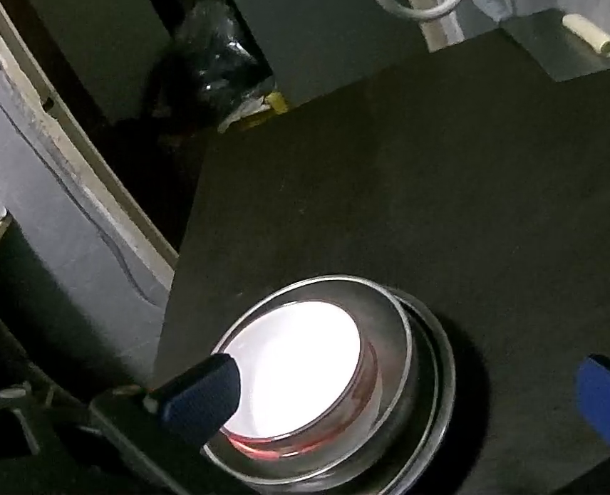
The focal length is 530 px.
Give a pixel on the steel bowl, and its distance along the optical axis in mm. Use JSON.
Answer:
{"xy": [394, 315], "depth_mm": 262}

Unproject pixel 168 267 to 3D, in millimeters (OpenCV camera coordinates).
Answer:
(-310, 45, 1173)

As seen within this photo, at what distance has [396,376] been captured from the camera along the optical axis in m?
0.239

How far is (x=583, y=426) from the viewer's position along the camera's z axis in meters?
0.227

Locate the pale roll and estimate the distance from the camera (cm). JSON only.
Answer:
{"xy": [591, 33], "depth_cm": 44.4}

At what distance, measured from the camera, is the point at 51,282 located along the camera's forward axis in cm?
116.6

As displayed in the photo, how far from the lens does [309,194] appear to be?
50.1 centimetres

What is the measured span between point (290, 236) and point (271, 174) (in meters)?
0.122

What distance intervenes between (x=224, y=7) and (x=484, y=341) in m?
1.828

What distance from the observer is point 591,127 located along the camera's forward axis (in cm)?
37.6

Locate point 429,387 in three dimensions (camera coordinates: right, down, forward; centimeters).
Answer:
(5.9, 6.9, 24.9)

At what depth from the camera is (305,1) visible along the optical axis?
114.0cm

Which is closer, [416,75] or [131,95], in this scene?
[416,75]

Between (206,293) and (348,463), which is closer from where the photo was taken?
(348,463)

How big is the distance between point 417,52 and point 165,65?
102.4cm

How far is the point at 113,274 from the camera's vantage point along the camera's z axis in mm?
1159

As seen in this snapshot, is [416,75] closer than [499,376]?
No

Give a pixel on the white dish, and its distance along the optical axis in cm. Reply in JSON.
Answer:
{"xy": [296, 370], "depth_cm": 25.4}

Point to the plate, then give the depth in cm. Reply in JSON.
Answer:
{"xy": [442, 365], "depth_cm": 25.7}

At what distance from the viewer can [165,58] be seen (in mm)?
1829
